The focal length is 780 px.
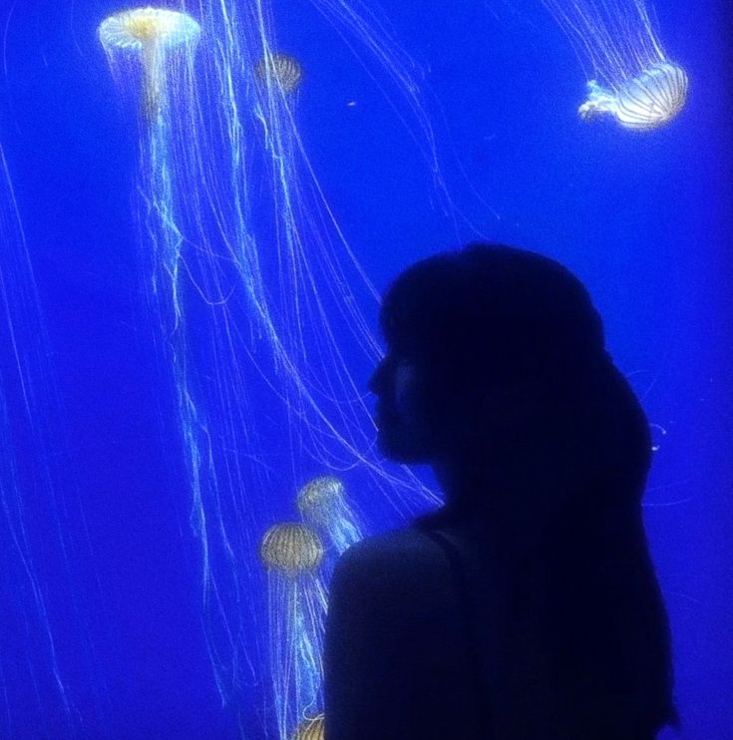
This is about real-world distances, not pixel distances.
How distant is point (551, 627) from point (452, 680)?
0.60ft

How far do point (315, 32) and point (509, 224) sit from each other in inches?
25.4

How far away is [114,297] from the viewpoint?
5.95 feet

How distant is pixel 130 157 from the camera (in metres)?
1.83

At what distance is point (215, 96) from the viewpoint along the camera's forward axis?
6.10 ft

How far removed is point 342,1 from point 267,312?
0.75m

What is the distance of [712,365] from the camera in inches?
71.7

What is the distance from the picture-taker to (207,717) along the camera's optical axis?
1.78 meters

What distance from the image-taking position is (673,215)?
183 centimetres

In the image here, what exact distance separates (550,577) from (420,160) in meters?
1.10

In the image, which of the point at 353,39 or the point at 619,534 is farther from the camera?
the point at 353,39

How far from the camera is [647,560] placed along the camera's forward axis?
1.06 m

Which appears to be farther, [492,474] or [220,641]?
[220,641]

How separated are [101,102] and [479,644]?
4.96ft

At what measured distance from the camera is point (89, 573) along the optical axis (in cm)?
180

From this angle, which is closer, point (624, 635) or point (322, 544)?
point (624, 635)

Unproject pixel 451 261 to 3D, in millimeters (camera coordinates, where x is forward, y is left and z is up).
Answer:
(1137, -123, 157)

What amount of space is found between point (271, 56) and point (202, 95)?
187 mm

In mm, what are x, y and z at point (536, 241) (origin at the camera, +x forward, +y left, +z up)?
(1816, -393, 297)

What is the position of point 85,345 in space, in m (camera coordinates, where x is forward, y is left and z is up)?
(1.81, 0.65, 0.06)

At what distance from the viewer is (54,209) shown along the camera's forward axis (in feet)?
5.99
